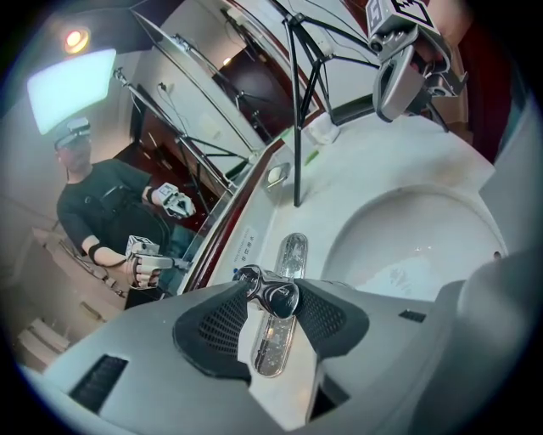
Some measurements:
### Estimate the camera's range to the faucet handle seen at (271, 293).
[A] 10.2 cm
[B] 5.6 cm
[C] 3.0 cm
[D] 18.7 cm
[A] 10.2 cm

### Could you estimate how far the surface at (187, 240) is from the camera?
[A] 68.4 cm
[B] 149.7 cm
[A] 68.4 cm

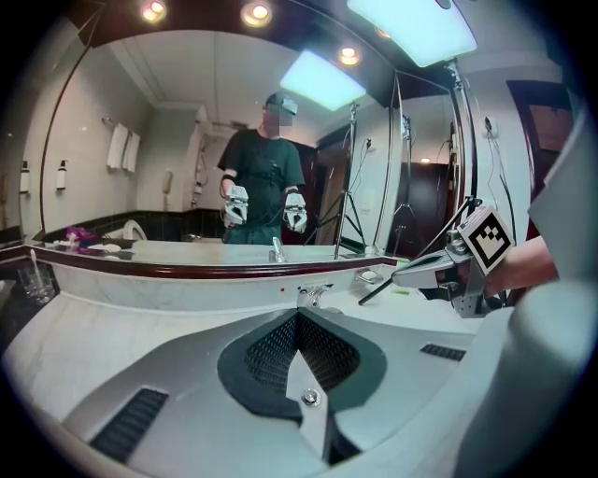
### Estimate the camera's range to the faucet seen at (314, 296).
[A] 29.1 cm
[B] 17.6 cm
[A] 29.1 cm

### Could you estimate how far the surface at (182, 133) is from the camera?
[A] 69.0 cm
[B] 106.4 cm
[B] 106.4 cm

